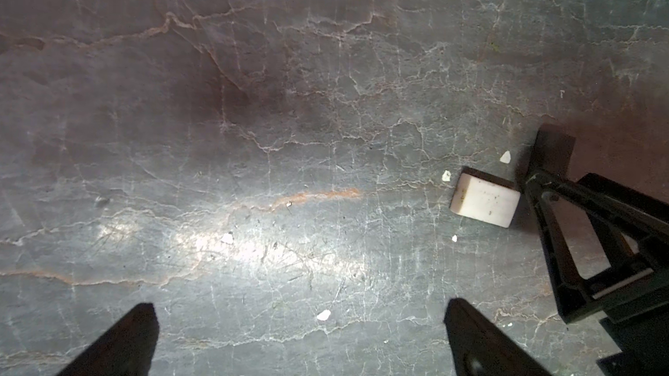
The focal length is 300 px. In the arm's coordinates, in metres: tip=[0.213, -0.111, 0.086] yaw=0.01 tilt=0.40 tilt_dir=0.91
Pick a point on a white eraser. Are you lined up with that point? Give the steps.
White eraser: pixel (483, 200)
Where the gripper would land: (266, 221)
Error right in the picture ≈ 0.141 m
Error up in the picture ≈ 0.002 m
Picture right, in the arm's axes = (cos(yaw), sin(yaw)) = (cos(0.01), sin(0.01)) = (1.000, 0.010)
Picture up, in the arm's axes = (-sin(yaw), cos(yaw)) = (-0.010, 1.000)
Move = error right · picture right + error up · picture up = 0.141 · (1.000, 0.010) + 0.002 · (-0.010, 1.000) = (0.141, 0.003) m
New position = tip + move = (0.213, -0.111) + (0.141, 0.003) = (0.354, -0.108) m
Distance to move = √(0.141² + 0.003²) = 0.141 m
Lined up (within 0.02 m)? 0.141 ≥ 0.02, so no
